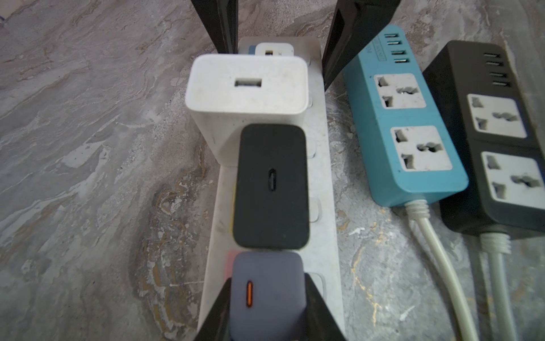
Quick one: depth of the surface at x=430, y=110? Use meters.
0.146 meters
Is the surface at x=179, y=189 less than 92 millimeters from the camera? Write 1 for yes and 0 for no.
0
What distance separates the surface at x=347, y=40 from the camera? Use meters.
0.124 meters
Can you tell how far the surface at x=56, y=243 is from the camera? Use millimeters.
147 millimeters
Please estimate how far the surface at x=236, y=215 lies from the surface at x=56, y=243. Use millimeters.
173 millimeters
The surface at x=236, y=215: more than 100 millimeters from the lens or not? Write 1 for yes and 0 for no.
0
